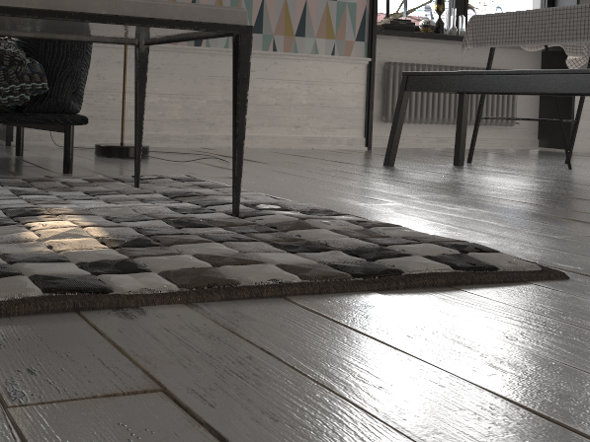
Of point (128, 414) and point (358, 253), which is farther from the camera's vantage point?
point (358, 253)

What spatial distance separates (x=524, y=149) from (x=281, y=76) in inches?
90.6

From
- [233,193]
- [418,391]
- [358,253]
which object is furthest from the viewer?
[233,193]

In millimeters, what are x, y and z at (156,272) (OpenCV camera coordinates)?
(-218, 81, 1384)

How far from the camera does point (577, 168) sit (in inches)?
188

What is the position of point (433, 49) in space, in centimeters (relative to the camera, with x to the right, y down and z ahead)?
(99, -123, 626)

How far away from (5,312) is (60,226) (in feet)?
2.03

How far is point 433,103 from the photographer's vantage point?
245 inches

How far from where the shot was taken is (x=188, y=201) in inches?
91.0

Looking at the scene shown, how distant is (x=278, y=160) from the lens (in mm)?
4329

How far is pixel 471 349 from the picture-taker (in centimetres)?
111

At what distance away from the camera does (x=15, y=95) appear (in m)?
2.90

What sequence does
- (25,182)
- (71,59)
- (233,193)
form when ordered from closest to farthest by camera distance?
1. (233,193)
2. (25,182)
3. (71,59)

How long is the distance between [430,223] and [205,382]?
140cm

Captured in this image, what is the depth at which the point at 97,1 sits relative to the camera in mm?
1801

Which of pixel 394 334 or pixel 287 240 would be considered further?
pixel 287 240

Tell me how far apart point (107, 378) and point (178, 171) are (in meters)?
2.57

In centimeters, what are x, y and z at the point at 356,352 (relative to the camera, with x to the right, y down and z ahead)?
(7, 15, 107)

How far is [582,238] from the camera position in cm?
214

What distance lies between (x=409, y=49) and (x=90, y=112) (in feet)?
8.07

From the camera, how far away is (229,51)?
5138mm

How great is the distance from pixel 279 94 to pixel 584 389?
450cm

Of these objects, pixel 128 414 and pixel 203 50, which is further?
pixel 203 50
